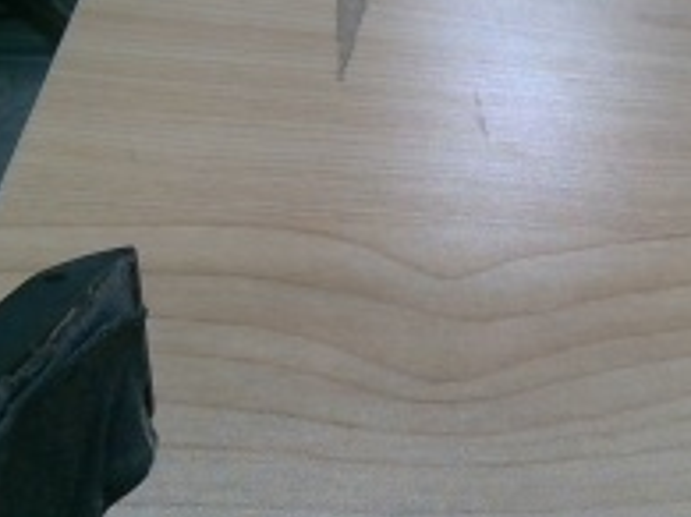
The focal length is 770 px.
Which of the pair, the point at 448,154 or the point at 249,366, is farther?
the point at 448,154

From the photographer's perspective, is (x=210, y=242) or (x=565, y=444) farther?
(x=210, y=242)

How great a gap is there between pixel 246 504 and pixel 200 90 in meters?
0.108

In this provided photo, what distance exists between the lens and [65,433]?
7.5 cm

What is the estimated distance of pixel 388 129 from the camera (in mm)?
184

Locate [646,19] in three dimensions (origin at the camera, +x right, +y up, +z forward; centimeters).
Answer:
(9.2, 7.3, 23.0)

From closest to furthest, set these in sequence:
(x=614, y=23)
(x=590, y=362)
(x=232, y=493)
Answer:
(x=232, y=493) → (x=590, y=362) → (x=614, y=23)

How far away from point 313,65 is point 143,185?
0.060 m

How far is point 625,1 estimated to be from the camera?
237mm

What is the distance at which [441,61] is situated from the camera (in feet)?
0.674

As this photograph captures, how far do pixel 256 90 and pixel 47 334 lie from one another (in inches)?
4.99

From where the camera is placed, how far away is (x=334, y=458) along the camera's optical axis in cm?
12.5

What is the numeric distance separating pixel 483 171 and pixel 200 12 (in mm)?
94

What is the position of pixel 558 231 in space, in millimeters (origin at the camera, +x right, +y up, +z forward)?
(46, 6, 164)

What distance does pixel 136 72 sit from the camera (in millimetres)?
193

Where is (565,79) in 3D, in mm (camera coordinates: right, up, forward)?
(59, 48, 203)

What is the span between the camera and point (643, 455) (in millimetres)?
127

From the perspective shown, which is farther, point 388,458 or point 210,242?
point 210,242

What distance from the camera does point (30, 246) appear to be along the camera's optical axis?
0.500ft

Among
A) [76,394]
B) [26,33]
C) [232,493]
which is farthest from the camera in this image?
[26,33]

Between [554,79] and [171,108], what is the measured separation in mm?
99

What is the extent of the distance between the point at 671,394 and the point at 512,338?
0.031 m

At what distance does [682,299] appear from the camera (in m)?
0.152
